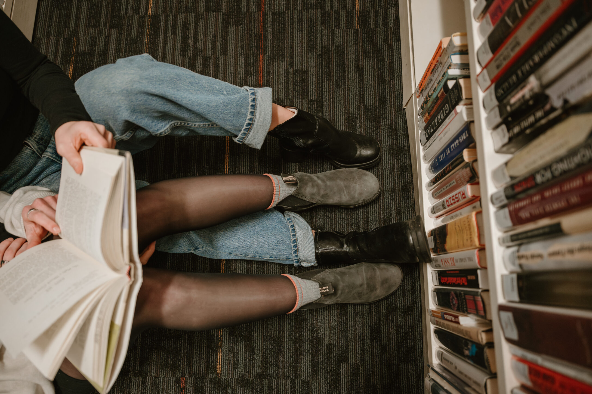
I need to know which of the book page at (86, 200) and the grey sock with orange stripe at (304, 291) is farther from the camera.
grey sock with orange stripe
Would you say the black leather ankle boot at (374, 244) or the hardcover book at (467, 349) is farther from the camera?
black leather ankle boot
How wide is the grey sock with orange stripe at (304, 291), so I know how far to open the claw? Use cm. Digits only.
10
